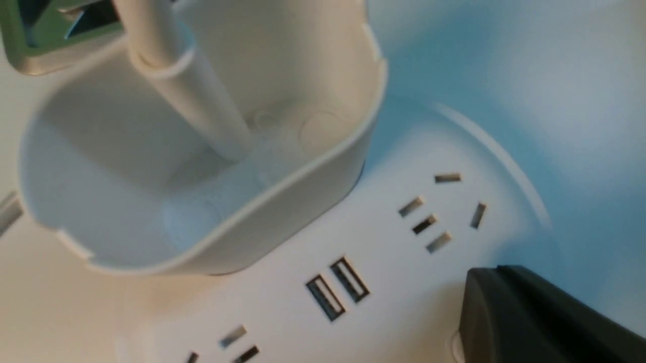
depth of the sockets at x=439, y=217
Reply in plain English. -> It's about 120 mm away.
distance camera pixel x=386, y=259
Reply in plain English. -> Somewhere near 119 mm.
How far from the camera would you say pixel x=141, y=48 is? Reply in plain English. -> 79 mm or so.
Along the viewing direction, how far away is pixel x=75, y=101? Reply in plain English. -> Close to 89 mm.
